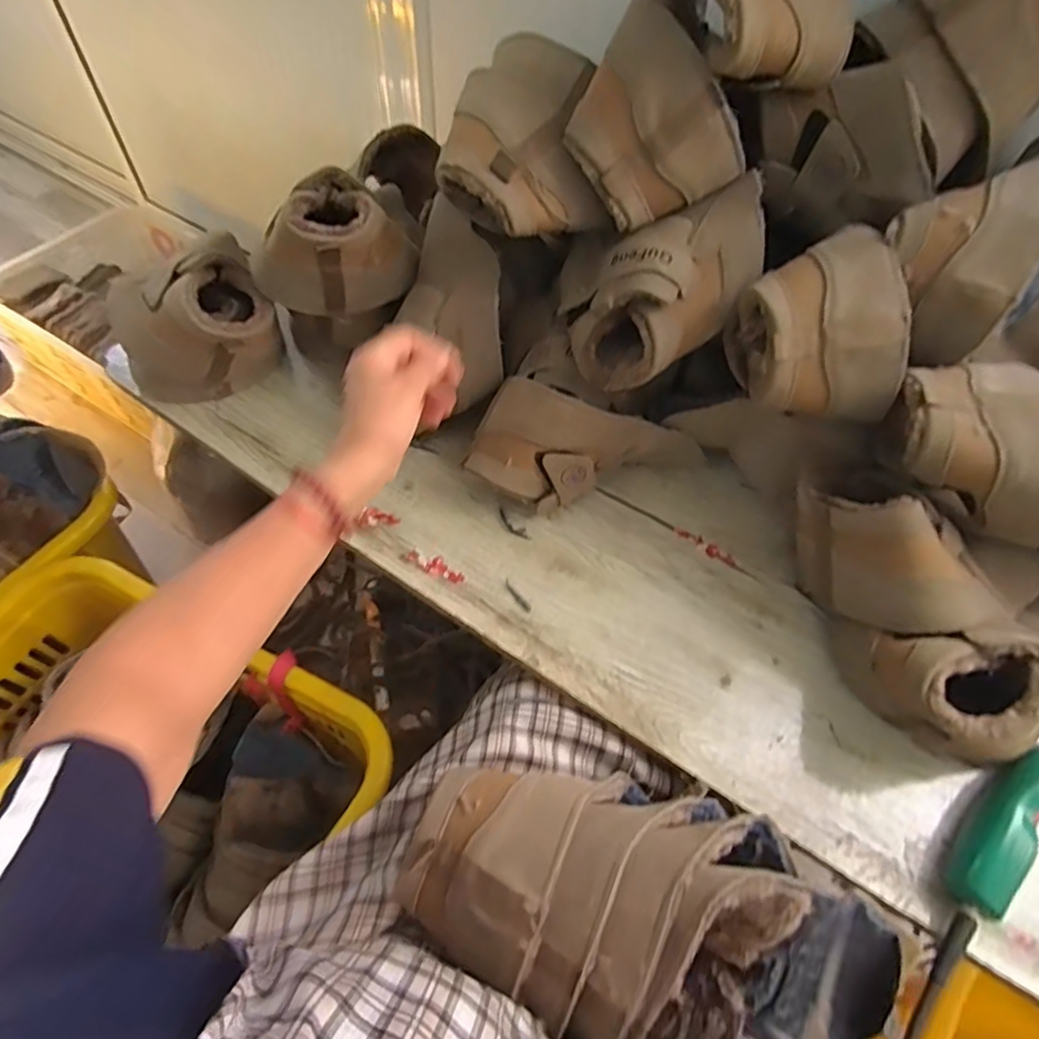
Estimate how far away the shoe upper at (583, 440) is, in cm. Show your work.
Edges: (496, 394), (696, 464)
Real size ≈ 21.1 cm
Apparent size = √((696 - 496)² + (464 - 394)²) = 212 px
Focal length ≈ 600 px
Depth = focal length · real size / apparent size = 600 · 21.1 / 212 = 59.7 cm
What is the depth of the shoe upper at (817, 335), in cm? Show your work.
Edges: (848, 227), (848, 421)
Real size ≈ 15.9 cm
Apparent size = 421 - 227 = 194 px
Depth = focal length · real size / apparent size = 600 · 15.9 / 194 = 49.2 cm
